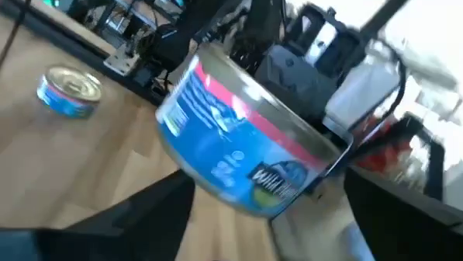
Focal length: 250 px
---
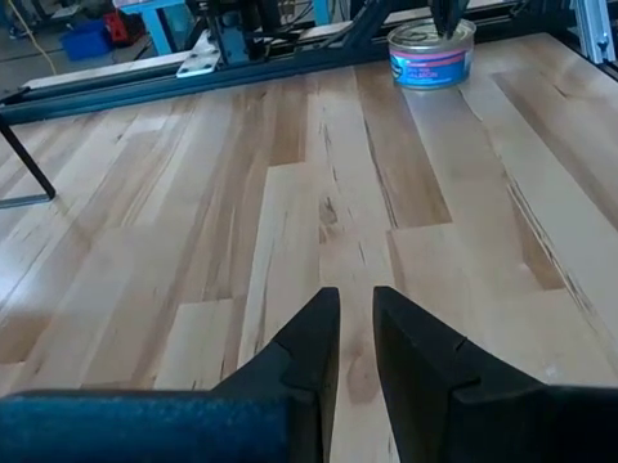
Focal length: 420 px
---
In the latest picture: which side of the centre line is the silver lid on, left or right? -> Right
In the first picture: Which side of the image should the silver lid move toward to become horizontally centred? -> Right
